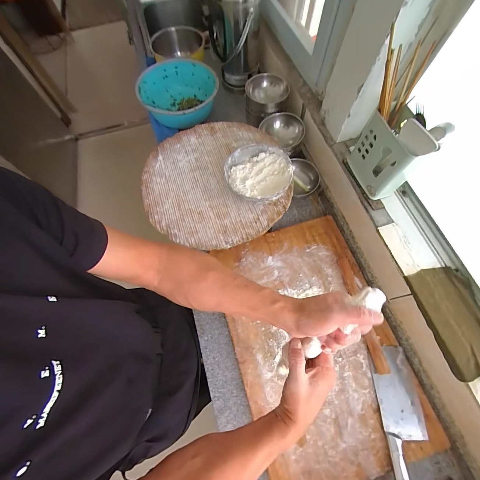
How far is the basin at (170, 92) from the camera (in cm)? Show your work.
Endpoints: (135, 91), (217, 91)
Real size ~ 31.8 cm
Size in the image = 217 - 135 = 82 px
Focal length ~ 240 px
Depth = focal length * real size / size in the image = 240 * 31.8 / 82 = 93.1 cm
